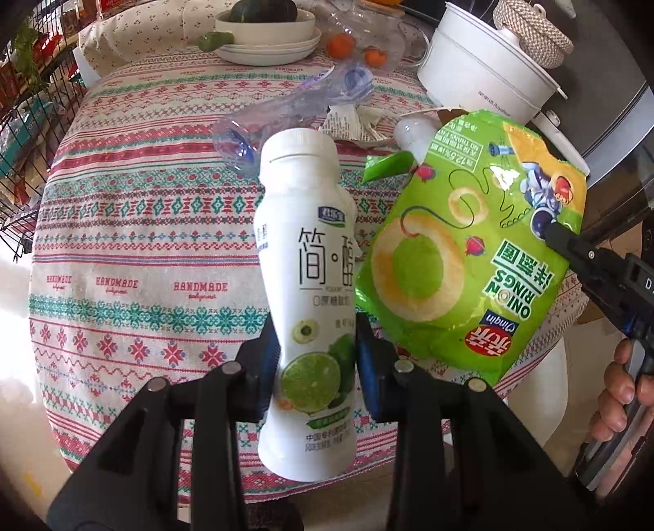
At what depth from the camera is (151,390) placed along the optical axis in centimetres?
6.0

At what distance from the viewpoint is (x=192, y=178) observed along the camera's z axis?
0.192m

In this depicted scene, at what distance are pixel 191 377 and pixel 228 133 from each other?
6.80 inches

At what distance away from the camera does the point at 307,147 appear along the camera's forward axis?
103 millimetres

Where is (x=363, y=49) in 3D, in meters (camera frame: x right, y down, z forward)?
(0.077, -0.342, 0.303)

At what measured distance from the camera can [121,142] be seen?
190 mm

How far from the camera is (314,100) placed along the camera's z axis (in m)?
0.204

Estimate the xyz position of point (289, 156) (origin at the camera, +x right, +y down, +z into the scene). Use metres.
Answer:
(-0.012, -0.044, 0.103)

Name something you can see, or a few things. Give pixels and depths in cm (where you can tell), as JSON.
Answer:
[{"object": "crushed clear plastic bottle", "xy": [294, 106]}, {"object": "white electric pot", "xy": [486, 69]}, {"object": "torn wrapper", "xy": [348, 122], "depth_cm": 22.1}, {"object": "dark squash", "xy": [262, 12]}, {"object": "white lime yogurt bottle", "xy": [310, 261], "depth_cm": 9.0}, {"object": "patterned tablecloth", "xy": [135, 213], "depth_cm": 16.9}]

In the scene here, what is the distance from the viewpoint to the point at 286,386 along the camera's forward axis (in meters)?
0.082

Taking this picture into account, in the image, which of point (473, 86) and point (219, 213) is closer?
point (219, 213)

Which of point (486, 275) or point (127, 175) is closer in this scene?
point (486, 275)

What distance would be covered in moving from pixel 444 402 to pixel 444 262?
8.8cm

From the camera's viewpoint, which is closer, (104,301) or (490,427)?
(490,427)

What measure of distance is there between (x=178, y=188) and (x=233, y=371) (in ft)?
0.572

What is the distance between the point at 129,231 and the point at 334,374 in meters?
0.186

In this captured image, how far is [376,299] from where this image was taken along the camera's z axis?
151 mm

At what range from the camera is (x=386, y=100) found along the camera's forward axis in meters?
0.295
